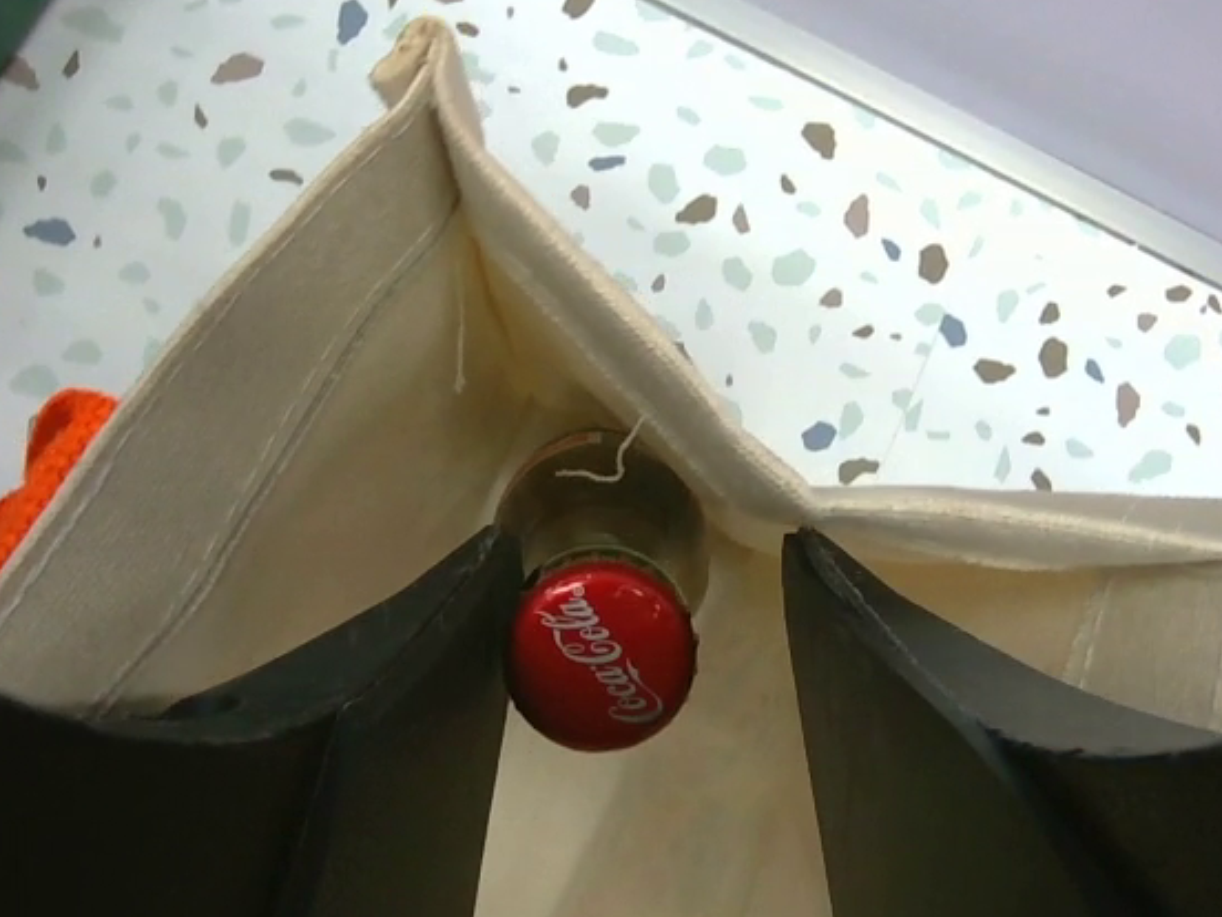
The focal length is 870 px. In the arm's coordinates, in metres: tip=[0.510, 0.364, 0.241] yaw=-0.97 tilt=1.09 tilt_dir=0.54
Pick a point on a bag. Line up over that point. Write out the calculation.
Bag: pixel (333, 426)
Going straight down, the gripper lands at: (649, 545)
Gap right in the image ≈ -0.053 m
Gap up in the image ≈ 0.018 m
Image right, in the arm's axes = (cos(yaw), sin(yaw)) = (cos(-0.97), sin(-0.97)) = (0.565, -0.825)
Image up, in the arm's axes = (-sin(yaw), cos(yaw)) = (0.825, 0.565)
Move = gap right × image right + gap up × image up = -0.053 × (0.565, -0.825) + 0.018 × (0.825, 0.565) = (-0.015, 0.054) m
New position = tip + move = (0.510, 0.364) + (-0.015, 0.054) = (0.495, 0.418) m
Distance to move = √((-0.015)² + 0.054²) = 0.056 m
Already lined up (within 0.02 m)? 0.056 ≥ 0.02, so no
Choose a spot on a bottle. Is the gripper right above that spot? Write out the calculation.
Bottle: pixel (603, 654)
Going straight down, the gripper lands at: (649, 545)
Gap right in the image ≈ -0.009 m
Gap up in the image ≈ -0.018 m
Image right, in the arm's axes = (cos(yaw), sin(yaw)) = (cos(-0.97), sin(-0.97)) = (0.565, -0.825)
Image up, in the arm's axes = (-sin(yaw), cos(yaw)) = (0.825, 0.565)
Move = gap right × image right + gap up × image up = -0.009 × (0.565, -0.825) + (-0.018) × (0.825, 0.565) = (-0.020, -0.003) m
New position = tip + move = (0.510, 0.364) + (-0.020, -0.003) = (0.490, 0.361) m
Distance to move = √((-0.020)² + (-0.003)²) = 0.02022 m
Lined up (within 0.02 m)? 0.02022 ≥ 0.02, so no
